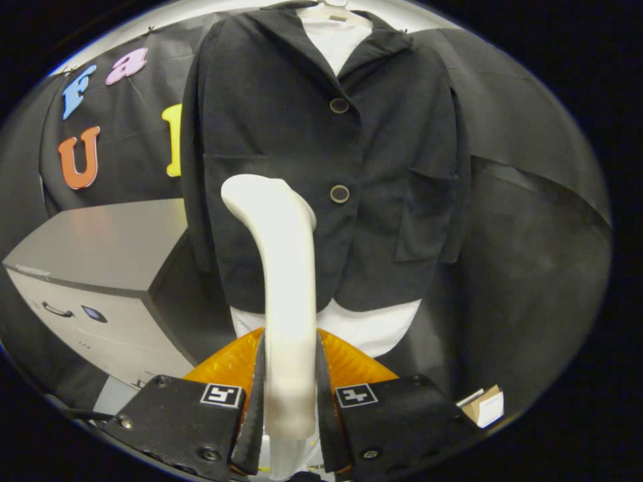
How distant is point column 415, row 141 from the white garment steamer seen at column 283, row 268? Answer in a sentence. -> Between the white garment steamer seen at column 283, row 268 and point column 415, row 141, the distance is 25.9 centimetres.
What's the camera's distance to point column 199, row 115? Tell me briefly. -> The depth of point column 199, row 115 is 19.2 centimetres.
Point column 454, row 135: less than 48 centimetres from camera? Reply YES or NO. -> YES
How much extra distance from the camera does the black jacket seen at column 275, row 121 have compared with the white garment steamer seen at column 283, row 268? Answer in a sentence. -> Subtracting the depth of the white garment steamer seen at column 283, row 268 from that of the black jacket seen at column 275, row 121 gives 7.8 centimetres.
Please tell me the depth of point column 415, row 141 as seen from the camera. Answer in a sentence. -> The picture puts point column 415, row 141 at a depth of 24.4 centimetres.
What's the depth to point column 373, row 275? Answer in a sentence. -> In this image, the depth of point column 373, row 275 is roughly 30.8 centimetres.
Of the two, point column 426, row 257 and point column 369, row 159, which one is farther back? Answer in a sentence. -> Of point column 426, row 257 and point column 369, row 159, the one sitting further away is point column 426, row 257.
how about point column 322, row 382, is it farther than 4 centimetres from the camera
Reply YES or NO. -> YES
